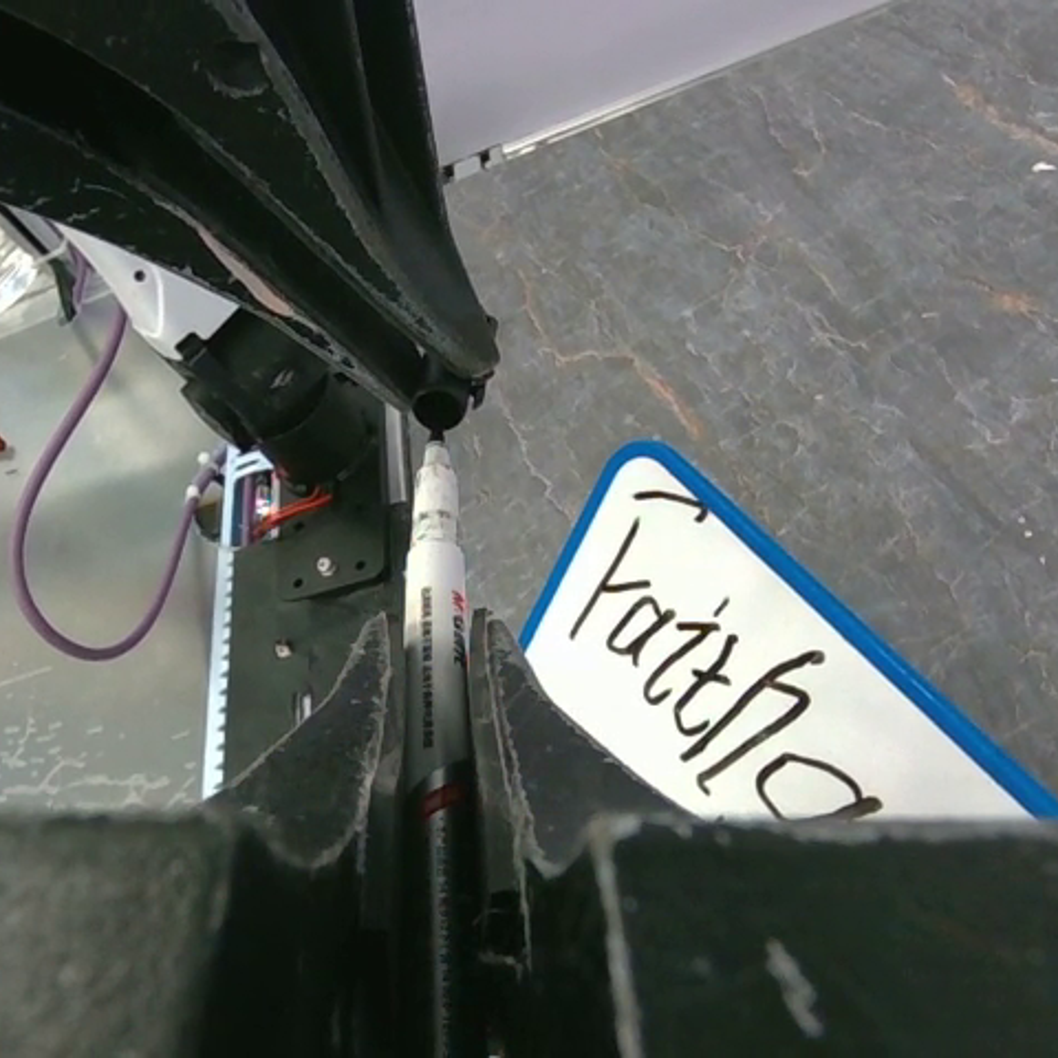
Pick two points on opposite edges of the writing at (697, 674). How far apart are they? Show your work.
Actual size ~ 12.1 cm
Edges: (588, 595), (878, 807)
Size in the image = sqrt((878 - 588)**2 + (807 - 595)**2) = 359 px
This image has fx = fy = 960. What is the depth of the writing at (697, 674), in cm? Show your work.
Distance = focal length * actual size / size in the image = 960 * 12.1 / 359 = 32.4 cm
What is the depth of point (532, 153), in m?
0.687
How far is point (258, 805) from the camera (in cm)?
7.4
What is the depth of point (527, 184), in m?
0.671
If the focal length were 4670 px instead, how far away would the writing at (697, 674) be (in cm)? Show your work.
Distance = focal length * actual size / size in the image = 4670 * 12.1 / 359 = 157.4 cm
